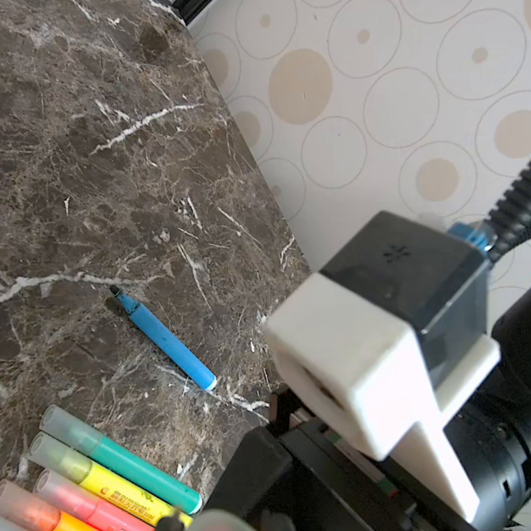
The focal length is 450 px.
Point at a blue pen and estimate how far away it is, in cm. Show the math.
Position in the image: (134, 308)
Opposite edges: (110, 285), (213, 387)
Size in the image = √((213 − 110)² + (387 − 285)²) = 145 px
True size ≈ 12.1 cm
Depth = focal length × true size / size in the image = 450 × 12.1 / 145 = 37.6 cm
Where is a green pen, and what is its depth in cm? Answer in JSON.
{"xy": [61, 423], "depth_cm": 27.4}
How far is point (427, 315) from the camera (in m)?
0.096
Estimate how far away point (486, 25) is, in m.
0.594
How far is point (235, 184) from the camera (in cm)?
61.7
